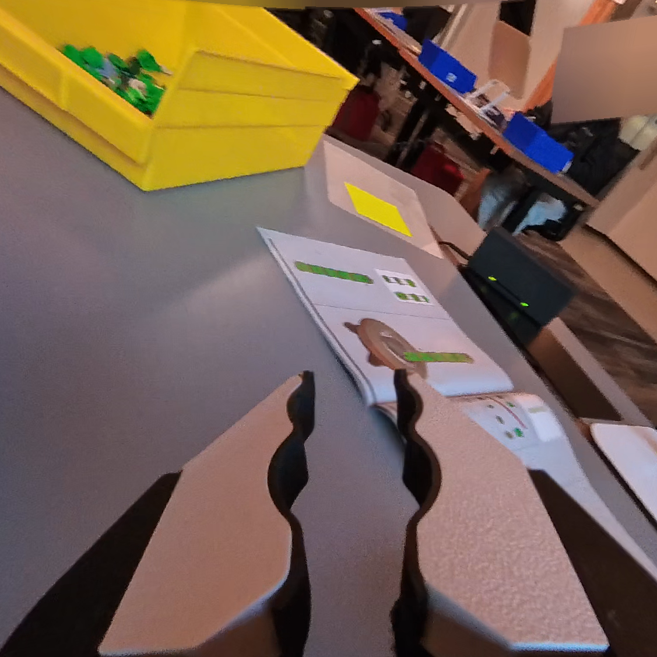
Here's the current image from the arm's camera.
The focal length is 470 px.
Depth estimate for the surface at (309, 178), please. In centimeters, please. 57.7
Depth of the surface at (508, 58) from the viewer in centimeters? 241.6
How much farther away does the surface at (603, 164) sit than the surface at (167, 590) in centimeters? 287.8
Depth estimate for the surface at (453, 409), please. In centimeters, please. 11.1
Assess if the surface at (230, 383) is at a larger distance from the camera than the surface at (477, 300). no
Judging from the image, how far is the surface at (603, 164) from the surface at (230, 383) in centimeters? 332.7
